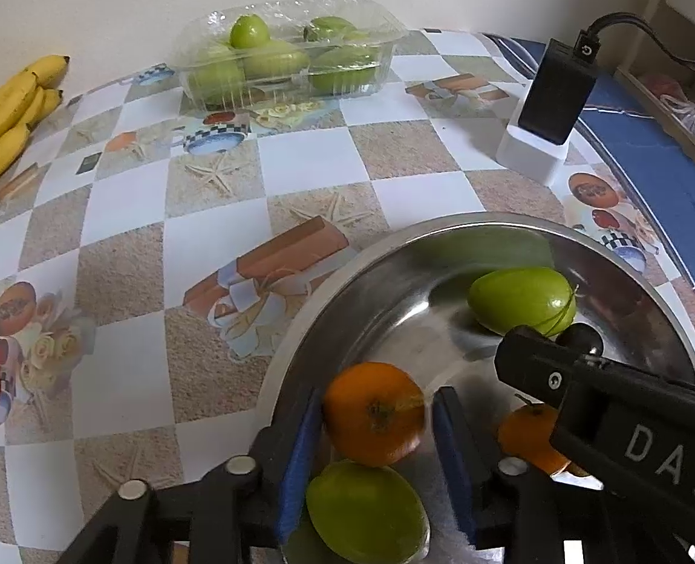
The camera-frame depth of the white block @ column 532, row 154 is 22.8 centimeters.
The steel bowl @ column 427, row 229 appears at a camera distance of 17.1 centimeters.
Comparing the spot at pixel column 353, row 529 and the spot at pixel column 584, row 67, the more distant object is the spot at pixel column 584, row 67.
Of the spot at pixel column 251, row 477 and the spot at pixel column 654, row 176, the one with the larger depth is the spot at pixel column 654, row 176.
